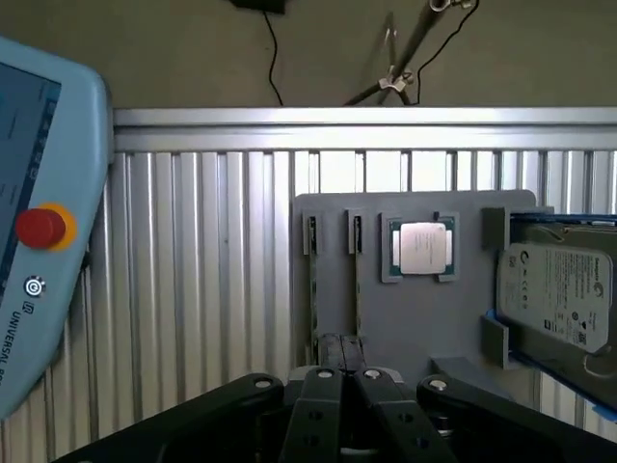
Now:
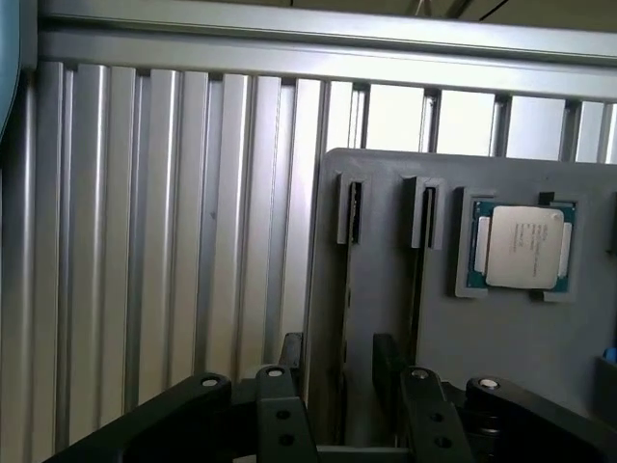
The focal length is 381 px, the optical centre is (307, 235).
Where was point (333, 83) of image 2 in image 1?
[296, 152]
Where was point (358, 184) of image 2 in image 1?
[312, 218]
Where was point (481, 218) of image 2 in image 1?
[394, 232]
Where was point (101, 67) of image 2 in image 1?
[149, 153]
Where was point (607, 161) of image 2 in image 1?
[478, 188]
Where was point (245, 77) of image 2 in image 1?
[240, 153]
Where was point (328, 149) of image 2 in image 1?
[296, 194]
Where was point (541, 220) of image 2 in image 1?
[431, 230]
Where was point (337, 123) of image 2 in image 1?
[301, 177]
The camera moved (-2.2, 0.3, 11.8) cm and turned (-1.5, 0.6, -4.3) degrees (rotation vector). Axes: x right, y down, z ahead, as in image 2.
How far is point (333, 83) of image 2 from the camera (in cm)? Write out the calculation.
Same point in image 1: (296, 152)
Lens distortion: small
With the camera's turn undone = (296, 152) rotated by (1.5, -0.6, 4.3) degrees = (299, 141)
Parallax in y = 141 - 83 = 58 px
Pixels from centre = 141 - 235 = -94 px
Depth = (focal length * move down - pixels from centre * move ahead) / parallax = (381 * 0.3 - (-94) * 11.8) / 58 = (114.3 - (-1109.2)) / 58 = 1223.5 / 58 = 21.1 cm
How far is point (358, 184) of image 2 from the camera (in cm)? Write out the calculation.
Same point in image 1: (312, 218)
Lens distortion: small
With the camera's turn undone = (312, 218) rotated by (1.5, -0.6, 4.3) degrees = (310, 208)
Parallax in x = 310 - 358 = -48 px
Pixels from centre = 310 - 307 = 3 px
Depth = (focal length * move right - pixels from centre * move ahead) / parallax = (381 * (-2.2) - 3 * 11.8) / (-48) = (-838.2 - 35.4) / (-48) = -873.6 / (-48) = 18.2 cm
